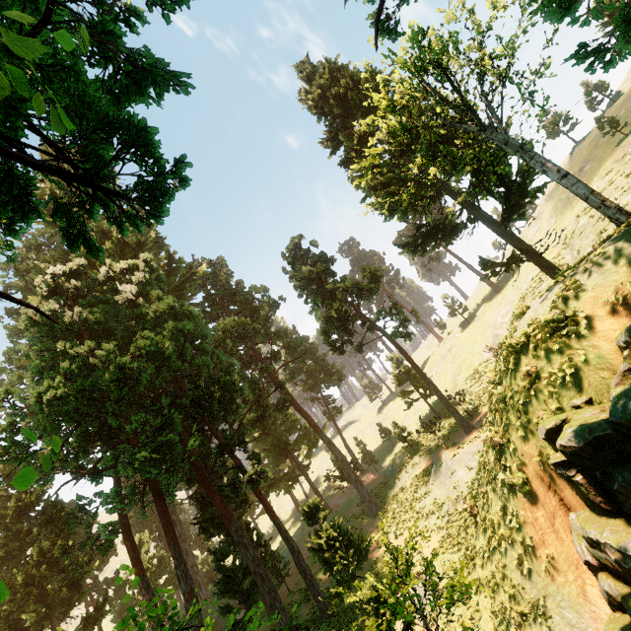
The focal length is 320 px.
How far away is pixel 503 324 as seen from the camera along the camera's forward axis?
34.7 m

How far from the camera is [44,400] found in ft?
51.0

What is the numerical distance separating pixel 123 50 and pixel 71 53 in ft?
15.2

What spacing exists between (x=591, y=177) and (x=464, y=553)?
42.3m

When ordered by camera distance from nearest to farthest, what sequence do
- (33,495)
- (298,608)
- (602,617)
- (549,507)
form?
(602,617) < (549,507) < (298,608) < (33,495)

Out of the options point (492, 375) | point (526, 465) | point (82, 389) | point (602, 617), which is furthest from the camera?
point (82, 389)

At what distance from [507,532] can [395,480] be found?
70.0 feet

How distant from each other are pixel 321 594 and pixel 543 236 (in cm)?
4714

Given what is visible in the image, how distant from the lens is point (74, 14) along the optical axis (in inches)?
244

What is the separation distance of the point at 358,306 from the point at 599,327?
22.6 m

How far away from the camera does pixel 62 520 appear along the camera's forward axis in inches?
1131

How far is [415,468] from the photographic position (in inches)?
1174

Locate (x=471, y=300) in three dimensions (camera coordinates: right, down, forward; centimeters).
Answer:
(3306, -323, 6675)

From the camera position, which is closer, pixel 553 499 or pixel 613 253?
pixel 613 253

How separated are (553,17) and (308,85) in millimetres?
28292

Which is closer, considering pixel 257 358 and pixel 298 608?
pixel 298 608

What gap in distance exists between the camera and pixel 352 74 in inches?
982

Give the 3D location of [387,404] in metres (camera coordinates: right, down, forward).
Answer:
(15.13, 18.63, 65.88)

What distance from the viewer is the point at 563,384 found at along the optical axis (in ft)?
29.7

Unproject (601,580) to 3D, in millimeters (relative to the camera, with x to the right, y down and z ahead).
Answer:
(6982, 6454, 7691)

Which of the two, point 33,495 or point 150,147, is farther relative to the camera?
point 33,495

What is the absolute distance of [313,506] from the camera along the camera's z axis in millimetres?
17641

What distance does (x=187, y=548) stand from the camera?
37125 millimetres
